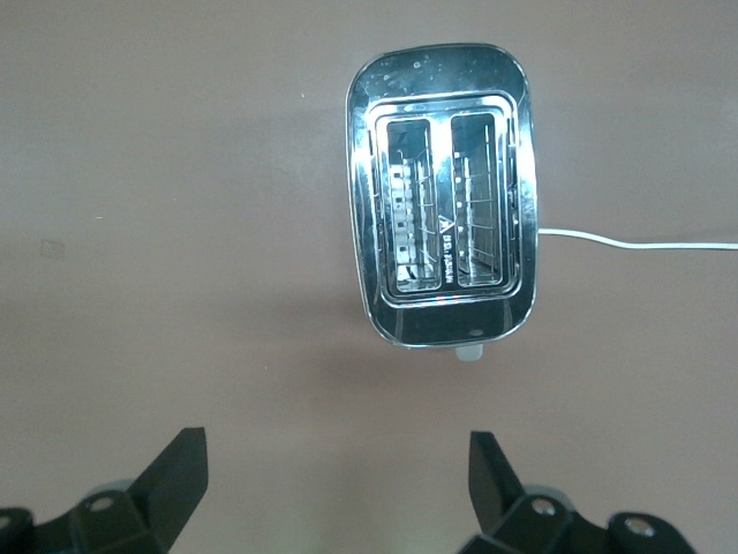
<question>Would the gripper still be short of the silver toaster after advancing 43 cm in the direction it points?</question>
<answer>no</answer>
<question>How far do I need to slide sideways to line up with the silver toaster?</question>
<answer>right: 7 cm</answer>
